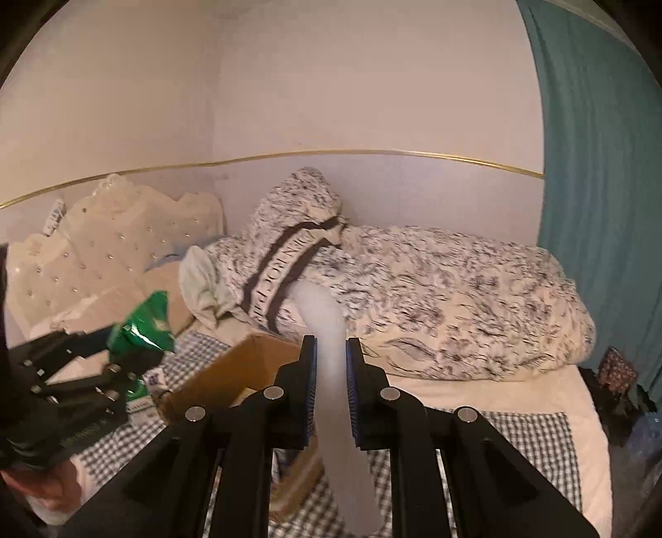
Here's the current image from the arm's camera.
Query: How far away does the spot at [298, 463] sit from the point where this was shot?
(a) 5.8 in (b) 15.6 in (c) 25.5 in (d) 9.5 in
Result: d
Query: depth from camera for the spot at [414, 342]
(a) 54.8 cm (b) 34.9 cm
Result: a
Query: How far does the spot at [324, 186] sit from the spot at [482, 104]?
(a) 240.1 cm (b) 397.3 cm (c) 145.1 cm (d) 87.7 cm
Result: d
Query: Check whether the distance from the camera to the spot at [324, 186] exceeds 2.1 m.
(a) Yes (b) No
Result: b
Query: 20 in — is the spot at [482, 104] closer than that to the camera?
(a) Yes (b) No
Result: b
